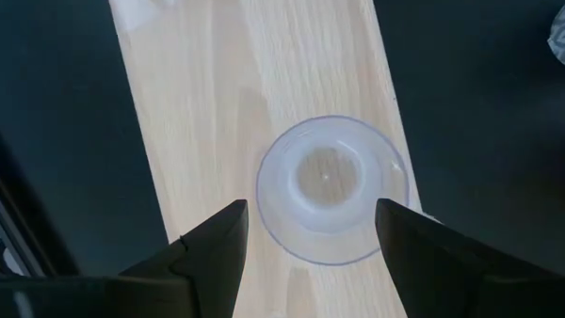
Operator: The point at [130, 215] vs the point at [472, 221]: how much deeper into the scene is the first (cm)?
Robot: 4.0 cm.
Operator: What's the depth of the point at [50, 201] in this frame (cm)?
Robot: 30.7 cm.
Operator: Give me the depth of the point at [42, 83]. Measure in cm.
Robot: 29.6 cm.
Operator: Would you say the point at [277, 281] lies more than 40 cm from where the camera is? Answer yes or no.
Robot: No.
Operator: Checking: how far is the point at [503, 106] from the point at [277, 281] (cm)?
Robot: 23.3 cm.
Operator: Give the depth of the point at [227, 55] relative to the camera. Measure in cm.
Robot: 22.9 cm.
